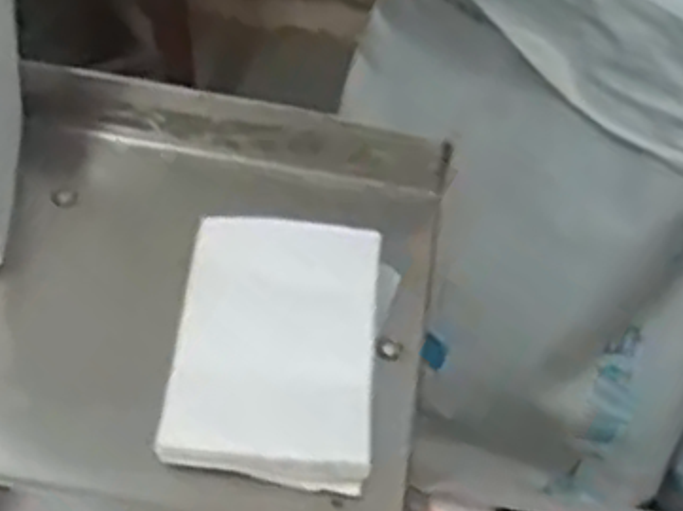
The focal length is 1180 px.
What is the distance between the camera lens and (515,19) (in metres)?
0.84

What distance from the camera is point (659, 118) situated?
79.7 cm

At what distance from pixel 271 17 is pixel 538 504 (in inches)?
39.51

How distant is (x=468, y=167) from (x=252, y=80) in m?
1.01

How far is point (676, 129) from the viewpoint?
0.80m

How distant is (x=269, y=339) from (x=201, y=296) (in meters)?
0.03

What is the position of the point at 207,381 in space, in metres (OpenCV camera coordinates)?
(-0.044, 0.041, 0.389)

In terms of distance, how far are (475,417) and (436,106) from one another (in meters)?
0.26

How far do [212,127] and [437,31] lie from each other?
51.7 centimetres

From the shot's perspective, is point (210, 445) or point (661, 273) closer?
point (210, 445)

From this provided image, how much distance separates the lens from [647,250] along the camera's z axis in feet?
2.82

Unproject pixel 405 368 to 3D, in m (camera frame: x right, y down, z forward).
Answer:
(0.023, 0.040, 0.426)

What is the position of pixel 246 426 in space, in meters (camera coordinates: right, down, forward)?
(-0.030, 0.055, 0.378)

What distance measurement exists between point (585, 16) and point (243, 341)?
478 millimetres

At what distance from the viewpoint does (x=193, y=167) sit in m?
0.50

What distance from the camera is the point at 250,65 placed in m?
1.83

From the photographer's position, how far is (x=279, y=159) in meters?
0.49

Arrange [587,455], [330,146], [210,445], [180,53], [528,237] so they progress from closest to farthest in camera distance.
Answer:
[210,445], [330,146], [528,237], [587,455], [180,53]

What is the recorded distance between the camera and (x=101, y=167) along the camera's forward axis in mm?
495

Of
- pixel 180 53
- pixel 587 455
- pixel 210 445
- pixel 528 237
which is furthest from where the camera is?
pixel 180 53

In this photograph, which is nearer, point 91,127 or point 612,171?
point 91,127

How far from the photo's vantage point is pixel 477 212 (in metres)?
0.87

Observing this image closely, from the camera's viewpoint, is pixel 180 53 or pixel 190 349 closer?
pixel 190 349
